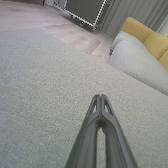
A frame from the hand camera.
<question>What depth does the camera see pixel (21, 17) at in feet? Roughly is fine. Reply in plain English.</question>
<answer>Pixel (21, 17) sits about 5 feet away.</answer>
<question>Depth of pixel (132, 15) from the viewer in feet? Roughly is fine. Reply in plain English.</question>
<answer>10 feet or so.</answer>
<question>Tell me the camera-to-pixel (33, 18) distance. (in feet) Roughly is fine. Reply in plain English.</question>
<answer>I'd say 5 feet.</answer>
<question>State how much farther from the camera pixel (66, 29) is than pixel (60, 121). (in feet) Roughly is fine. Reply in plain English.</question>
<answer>Something like 6 feet.</answer>
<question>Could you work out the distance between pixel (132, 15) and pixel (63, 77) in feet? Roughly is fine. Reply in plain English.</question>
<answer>They're about 12 feet apart.</answer>
